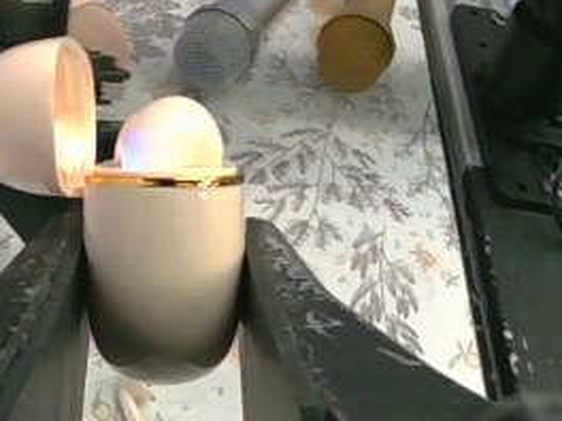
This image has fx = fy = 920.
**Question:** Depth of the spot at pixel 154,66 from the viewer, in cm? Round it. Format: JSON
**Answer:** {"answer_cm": 57}

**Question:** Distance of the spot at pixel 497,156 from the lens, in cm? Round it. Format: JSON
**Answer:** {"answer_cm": 57}

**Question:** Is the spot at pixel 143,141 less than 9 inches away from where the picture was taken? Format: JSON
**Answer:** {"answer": true}

